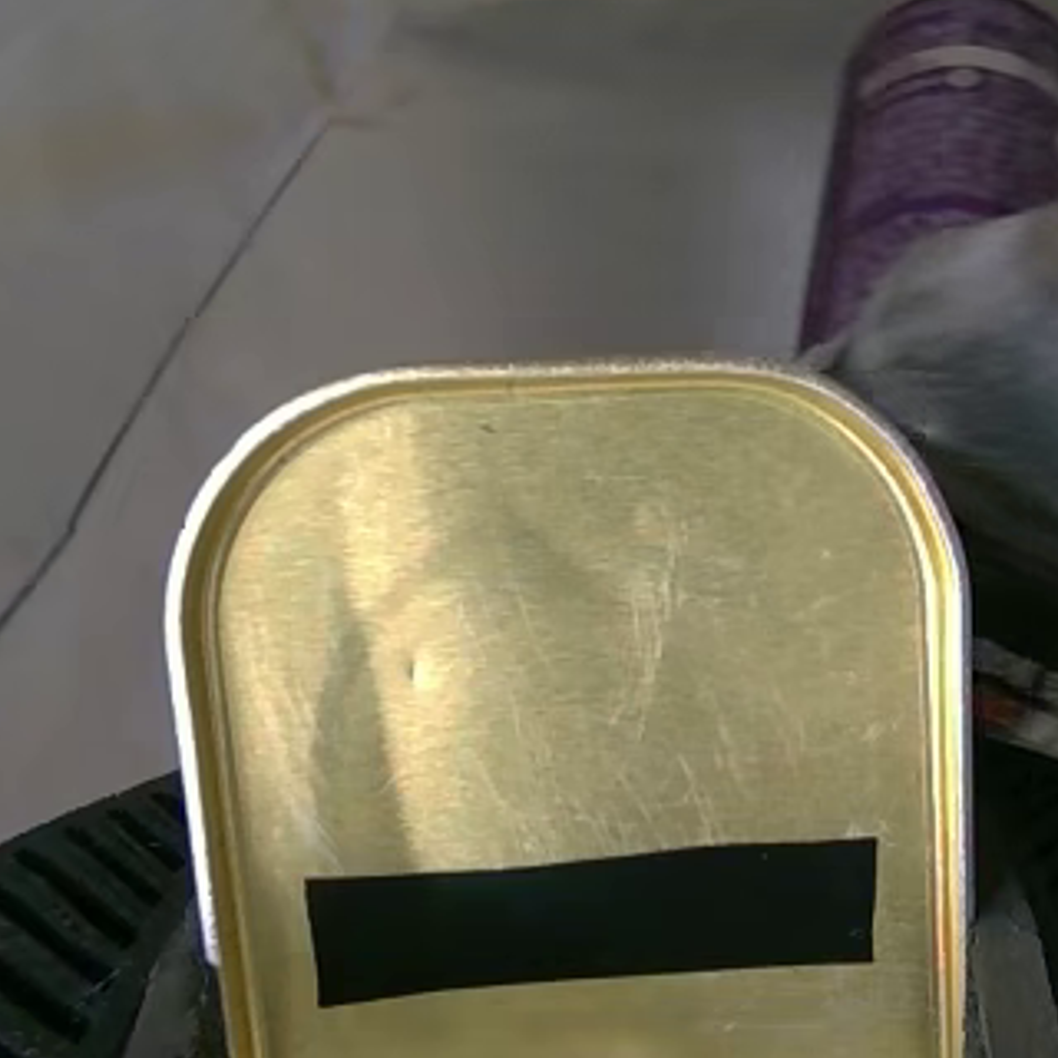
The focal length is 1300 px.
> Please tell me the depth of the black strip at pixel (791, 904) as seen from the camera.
Around 9.5 centimetres
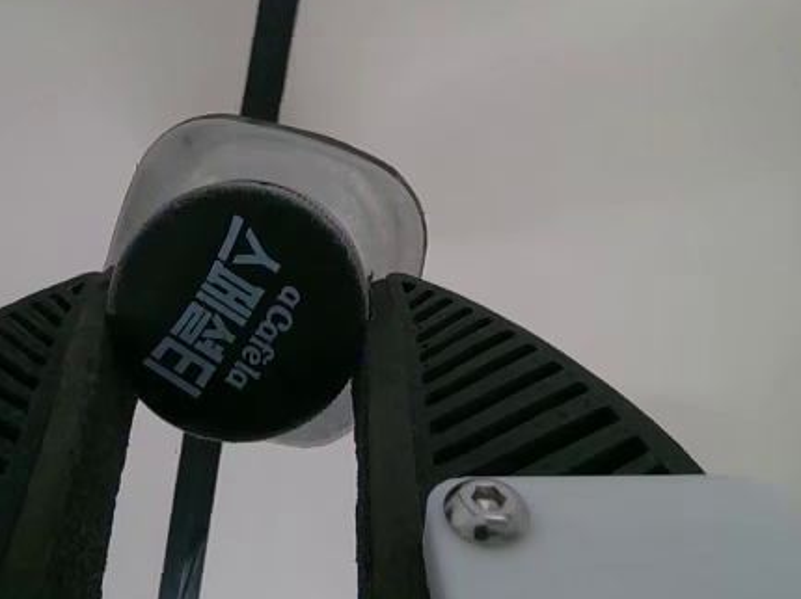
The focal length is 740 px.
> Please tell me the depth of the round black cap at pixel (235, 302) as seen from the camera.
Around 10.7 centimetres
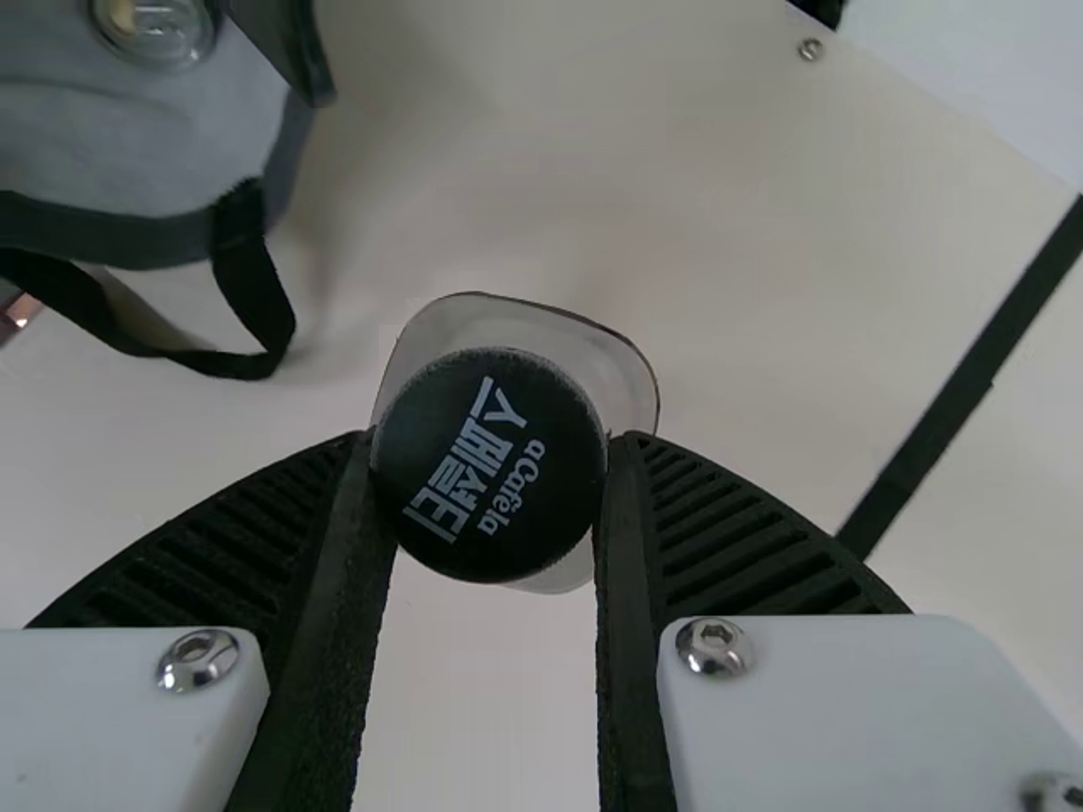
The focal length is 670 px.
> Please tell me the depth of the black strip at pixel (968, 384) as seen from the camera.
Around 33.0 centimetres
